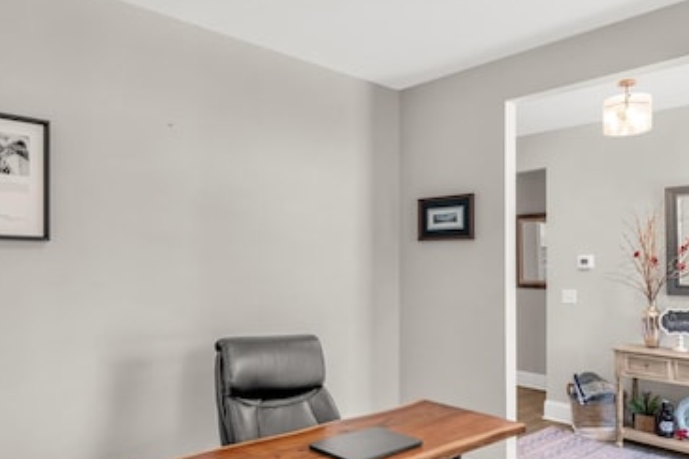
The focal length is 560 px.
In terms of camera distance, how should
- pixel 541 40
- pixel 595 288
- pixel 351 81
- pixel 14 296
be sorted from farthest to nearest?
1. pixel 595 288
2. pixel 351 81
3. pixel 541 40
4. pixel 14 296

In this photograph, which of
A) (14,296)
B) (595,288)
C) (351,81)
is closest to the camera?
(14,296)

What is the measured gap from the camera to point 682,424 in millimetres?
3972

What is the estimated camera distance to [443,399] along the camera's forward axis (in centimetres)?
363

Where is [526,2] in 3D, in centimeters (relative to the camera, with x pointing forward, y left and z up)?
(271, -86, 108)

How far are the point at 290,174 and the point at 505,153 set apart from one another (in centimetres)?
131

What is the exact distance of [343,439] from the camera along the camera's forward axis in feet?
6.57

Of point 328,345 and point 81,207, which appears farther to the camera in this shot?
point 328,345

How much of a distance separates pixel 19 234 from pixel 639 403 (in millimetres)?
4242

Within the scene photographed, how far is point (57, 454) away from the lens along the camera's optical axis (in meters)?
2.40

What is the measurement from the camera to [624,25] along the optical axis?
290cm

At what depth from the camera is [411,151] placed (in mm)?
3961

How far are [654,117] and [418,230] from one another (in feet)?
7.23

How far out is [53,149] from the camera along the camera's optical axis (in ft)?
8.06

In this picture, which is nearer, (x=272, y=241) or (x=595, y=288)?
(x=272, y=241)

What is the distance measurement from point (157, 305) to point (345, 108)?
1.78 m

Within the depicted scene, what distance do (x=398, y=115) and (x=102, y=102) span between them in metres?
2.09

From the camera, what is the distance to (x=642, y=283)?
176 inches

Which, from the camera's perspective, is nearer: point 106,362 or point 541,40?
point 106,362

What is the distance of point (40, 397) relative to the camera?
7.74ft

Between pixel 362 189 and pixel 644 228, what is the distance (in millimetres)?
2376

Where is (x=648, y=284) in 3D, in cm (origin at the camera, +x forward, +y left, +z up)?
(438, -235, -43)

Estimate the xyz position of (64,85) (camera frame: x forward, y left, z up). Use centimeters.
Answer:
(250, 126, 64)
